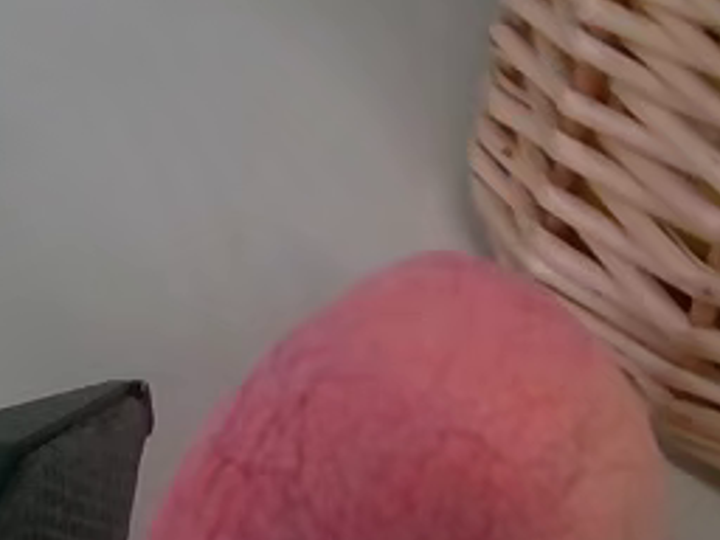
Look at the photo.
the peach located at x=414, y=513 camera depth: 12.4 cm.
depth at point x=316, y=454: 12.8 cm.
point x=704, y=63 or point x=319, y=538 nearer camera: Point x=319, y=538.
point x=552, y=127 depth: 18.7 cm.
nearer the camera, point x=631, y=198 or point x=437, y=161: Point x=631, y=198.
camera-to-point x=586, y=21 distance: 17.3 cm.
